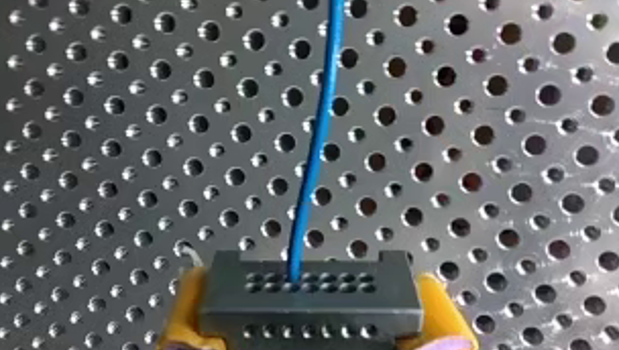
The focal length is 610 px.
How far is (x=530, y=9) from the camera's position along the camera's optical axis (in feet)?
0.786

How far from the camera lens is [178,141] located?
28.0 cm

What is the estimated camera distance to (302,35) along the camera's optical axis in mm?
257

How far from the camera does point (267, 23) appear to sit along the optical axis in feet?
0.849

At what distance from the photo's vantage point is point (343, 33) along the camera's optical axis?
0.254 meters

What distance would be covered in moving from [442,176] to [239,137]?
0.091 metres

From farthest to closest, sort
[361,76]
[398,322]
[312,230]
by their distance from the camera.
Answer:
[312,230], [361,76], [398,322]

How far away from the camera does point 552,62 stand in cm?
24.2

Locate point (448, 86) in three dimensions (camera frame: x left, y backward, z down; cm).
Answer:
(-5.6, -25.1, -3.6)

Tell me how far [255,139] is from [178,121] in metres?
0.036

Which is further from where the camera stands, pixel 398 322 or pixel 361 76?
pixel 361 76

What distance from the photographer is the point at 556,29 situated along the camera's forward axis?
23.9cm

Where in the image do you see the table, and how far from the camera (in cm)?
(581, 194), 24.9 cm

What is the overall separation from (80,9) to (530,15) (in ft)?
0.625

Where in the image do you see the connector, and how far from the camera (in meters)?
(310, 294), 0.113 meters

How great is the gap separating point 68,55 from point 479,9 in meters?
0.178

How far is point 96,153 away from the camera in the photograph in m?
0.285

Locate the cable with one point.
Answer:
[316,145]

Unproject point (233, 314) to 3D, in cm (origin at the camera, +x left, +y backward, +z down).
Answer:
(1.4, -10.9, 2.5)

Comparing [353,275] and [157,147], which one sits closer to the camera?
[353,275]
